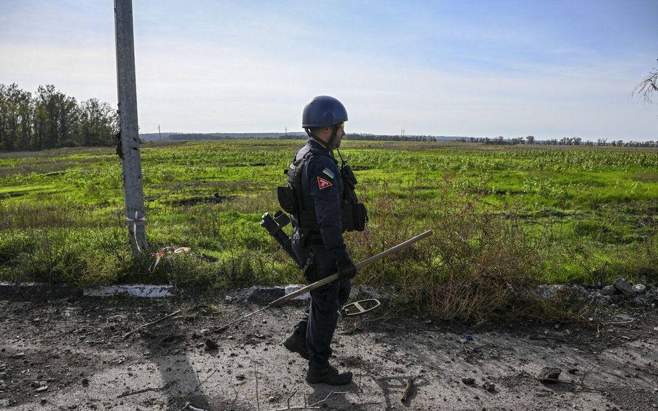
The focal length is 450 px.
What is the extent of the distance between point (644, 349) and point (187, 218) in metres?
8.39

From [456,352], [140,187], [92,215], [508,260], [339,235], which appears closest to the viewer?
[339,235]

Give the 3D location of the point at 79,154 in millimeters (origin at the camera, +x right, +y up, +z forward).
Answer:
(-28376, 5785, 51031)

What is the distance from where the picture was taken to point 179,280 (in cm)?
578

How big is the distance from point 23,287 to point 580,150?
72510 millimetres

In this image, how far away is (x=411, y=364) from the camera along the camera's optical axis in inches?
159

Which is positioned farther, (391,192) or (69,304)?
(391,192)

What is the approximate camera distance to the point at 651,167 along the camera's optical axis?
27.7 metres

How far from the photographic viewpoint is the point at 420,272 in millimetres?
5320

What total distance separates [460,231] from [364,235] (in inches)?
47.9

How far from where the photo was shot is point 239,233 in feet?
28.2

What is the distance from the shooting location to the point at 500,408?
11.1ft

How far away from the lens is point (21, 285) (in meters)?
5.64

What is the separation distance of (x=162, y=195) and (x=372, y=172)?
12.9 m

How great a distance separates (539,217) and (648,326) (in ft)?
21.7

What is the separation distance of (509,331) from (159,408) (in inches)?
136

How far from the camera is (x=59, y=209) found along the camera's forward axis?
1127 centimetres

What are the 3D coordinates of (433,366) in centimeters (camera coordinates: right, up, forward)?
(94, -143, 402)

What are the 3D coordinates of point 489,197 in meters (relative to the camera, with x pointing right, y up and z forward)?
(5.13, 0.25, 14.40)

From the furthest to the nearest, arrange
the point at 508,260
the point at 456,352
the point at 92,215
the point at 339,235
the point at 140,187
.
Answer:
the point at 92,215 → the point at 140,187 → the point at 508,260 → the point at 456,352 → the point at 339,235

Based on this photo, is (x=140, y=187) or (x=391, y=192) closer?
(x=140, y=187)

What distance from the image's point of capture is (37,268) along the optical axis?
580 centimetres
